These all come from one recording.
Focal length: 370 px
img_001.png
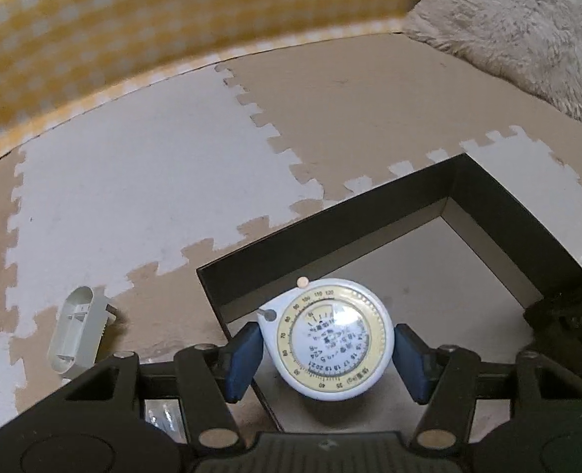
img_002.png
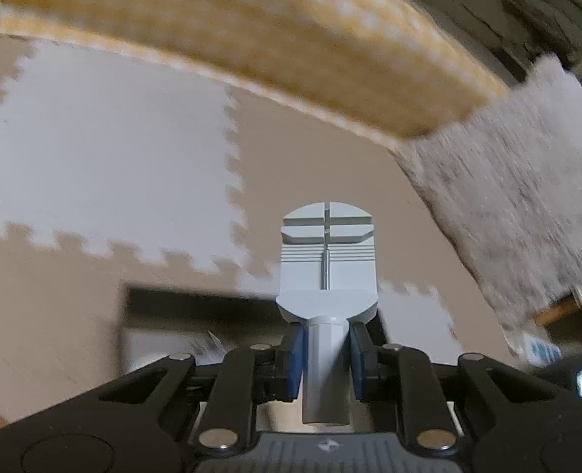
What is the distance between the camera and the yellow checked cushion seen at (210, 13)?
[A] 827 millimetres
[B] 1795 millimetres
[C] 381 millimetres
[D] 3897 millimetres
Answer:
[C] 381 millimetres
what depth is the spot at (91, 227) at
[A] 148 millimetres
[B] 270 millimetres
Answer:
[B] 270 millimetres
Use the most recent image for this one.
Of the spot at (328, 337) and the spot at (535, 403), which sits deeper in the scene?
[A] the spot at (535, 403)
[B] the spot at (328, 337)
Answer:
[B] the spot at (328, 337)
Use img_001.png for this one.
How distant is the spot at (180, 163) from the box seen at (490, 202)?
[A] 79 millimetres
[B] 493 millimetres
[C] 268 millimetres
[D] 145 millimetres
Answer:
[C] 268 millimetres
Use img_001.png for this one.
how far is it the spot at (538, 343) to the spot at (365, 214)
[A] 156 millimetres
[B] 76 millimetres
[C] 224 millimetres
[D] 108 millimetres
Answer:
[A] 156 millimetres
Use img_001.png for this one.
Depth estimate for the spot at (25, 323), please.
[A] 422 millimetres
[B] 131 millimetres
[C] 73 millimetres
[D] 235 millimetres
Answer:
[D] 235 millimetres
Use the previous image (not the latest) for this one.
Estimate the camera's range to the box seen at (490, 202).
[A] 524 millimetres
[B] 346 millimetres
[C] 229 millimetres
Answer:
[C] 229 millimetres
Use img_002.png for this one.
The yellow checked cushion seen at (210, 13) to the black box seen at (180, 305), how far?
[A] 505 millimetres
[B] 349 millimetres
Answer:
[B] 349 millimetres
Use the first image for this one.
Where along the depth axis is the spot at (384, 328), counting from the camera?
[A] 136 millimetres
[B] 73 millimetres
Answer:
[A] 136 millimetres
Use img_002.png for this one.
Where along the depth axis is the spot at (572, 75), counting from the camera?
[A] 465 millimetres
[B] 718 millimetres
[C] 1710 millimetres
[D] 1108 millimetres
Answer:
[A] 465 millimetres
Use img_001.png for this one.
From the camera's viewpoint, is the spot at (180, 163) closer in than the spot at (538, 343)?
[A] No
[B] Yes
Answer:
[A] No
